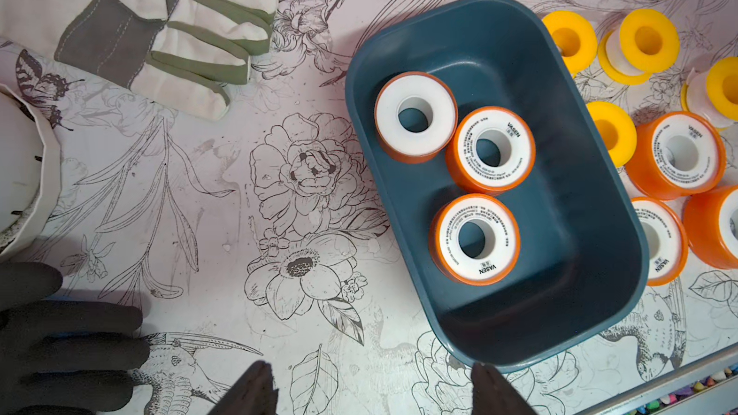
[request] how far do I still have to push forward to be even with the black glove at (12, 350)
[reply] about 10.0 centimeters
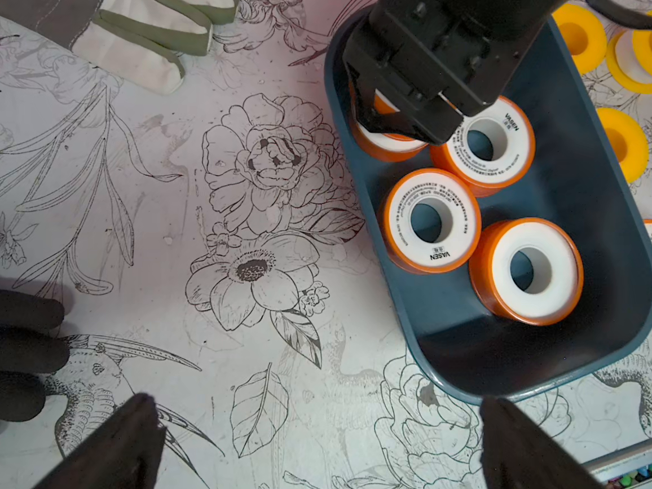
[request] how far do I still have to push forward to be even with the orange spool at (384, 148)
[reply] about 21.0 centimeters
